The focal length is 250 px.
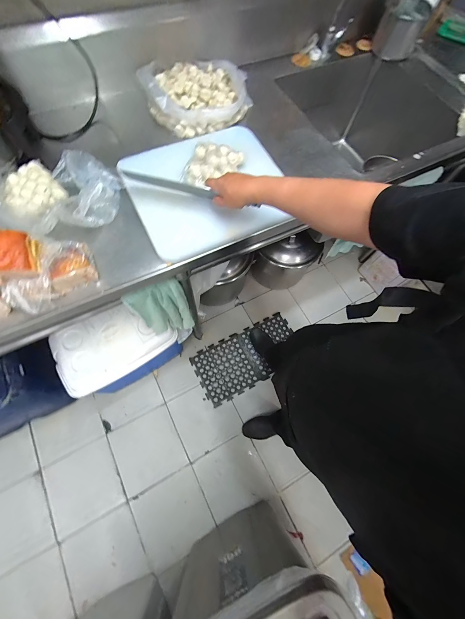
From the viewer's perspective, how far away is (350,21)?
83.5 cm

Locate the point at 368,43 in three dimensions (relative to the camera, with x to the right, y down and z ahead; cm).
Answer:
(52.0, -102.2, 94.1)

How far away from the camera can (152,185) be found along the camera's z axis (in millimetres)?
616

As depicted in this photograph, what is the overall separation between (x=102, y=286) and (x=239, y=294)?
0.974 metres

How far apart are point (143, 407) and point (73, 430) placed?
0.344m

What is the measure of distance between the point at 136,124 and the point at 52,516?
1.634 meters

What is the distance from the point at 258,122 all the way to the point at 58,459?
5.492 feet

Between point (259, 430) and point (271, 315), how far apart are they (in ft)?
2.048

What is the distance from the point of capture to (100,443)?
118.4 centimetres

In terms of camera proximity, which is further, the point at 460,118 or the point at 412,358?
the point at 460,118

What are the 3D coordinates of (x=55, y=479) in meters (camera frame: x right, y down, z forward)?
(-0.824, 0.791, 1.144)

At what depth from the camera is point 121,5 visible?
71.3 centimetres

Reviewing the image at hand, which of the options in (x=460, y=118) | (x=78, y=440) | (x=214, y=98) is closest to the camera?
(x=214, y=98)

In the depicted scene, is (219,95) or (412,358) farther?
(219,95)

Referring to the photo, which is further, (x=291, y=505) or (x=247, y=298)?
(x=247, y=298)

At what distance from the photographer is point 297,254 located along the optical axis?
1.238 m

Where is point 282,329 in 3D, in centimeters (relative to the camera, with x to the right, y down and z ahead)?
(28.7, 11.7, 141.4)

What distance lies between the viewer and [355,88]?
1.011 meters

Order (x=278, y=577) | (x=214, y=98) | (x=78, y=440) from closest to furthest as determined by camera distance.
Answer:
1. (x=278, y=577)
2. (x=214, y=98)
3. (x=78, y=440)

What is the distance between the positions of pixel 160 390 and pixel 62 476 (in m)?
0.569

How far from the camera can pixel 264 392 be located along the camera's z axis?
4.213 feet

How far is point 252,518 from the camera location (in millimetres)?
974

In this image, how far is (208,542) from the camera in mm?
964
